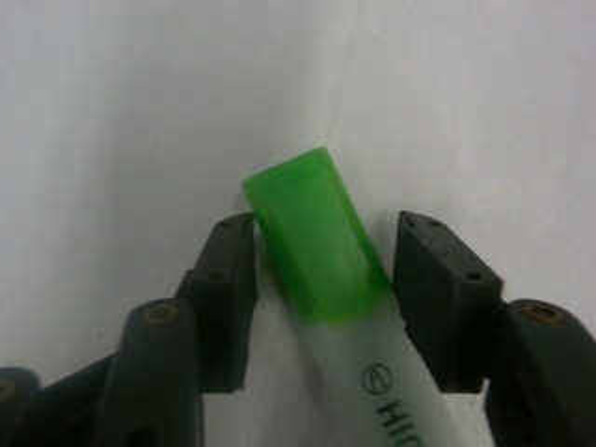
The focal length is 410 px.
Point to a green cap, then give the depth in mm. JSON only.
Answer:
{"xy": [315, 243], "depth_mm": 95}

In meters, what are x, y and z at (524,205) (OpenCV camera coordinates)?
(0.062, -0.005, 0.112)

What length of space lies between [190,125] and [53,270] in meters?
0.054

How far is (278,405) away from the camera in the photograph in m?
0.106

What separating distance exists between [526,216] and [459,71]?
45mm

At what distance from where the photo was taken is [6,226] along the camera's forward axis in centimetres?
10.8

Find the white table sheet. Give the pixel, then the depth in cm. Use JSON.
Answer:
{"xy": [82, 187], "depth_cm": 10.9}

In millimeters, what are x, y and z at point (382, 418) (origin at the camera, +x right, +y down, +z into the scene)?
(19, 44, 92)

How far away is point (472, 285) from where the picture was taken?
0.066 m

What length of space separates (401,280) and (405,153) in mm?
41

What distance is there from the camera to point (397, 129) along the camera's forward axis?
0.113m

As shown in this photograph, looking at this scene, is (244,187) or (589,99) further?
(589,99)

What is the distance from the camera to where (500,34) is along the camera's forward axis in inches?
4.55

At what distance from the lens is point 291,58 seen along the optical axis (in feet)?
0.373

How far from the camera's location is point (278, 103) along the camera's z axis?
0.369 ft

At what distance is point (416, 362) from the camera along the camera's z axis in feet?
0.278
